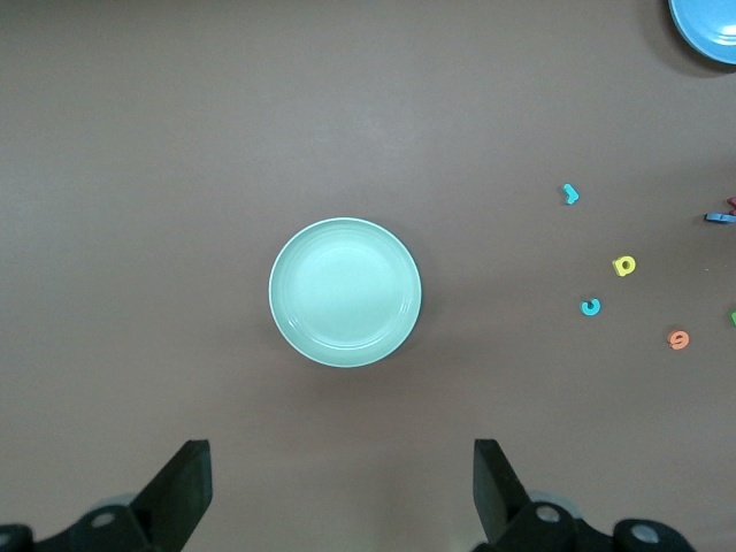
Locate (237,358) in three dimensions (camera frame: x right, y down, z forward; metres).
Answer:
(-0.186, 0.107, 0.617)

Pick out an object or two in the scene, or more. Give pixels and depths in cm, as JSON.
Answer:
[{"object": "green plate", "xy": [344, 293], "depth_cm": 59.8}]

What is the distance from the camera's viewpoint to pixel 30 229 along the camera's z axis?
1.929 ft

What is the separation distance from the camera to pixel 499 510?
0.390ft

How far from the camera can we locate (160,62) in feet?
1.82

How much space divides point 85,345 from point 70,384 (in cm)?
6.4

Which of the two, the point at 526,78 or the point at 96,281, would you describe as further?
the point at 96,281

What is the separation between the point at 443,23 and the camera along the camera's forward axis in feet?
1.80

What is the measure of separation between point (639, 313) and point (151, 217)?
673 mm

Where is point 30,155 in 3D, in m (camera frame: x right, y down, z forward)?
(-0.442, -0.162, 0.573)

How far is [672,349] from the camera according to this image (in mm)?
616

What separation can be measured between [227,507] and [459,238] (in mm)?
515

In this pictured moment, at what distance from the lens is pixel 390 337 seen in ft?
1.95

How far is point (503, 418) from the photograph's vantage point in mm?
632

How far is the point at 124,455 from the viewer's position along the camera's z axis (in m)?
0.64

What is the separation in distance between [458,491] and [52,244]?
66.2 centimetres
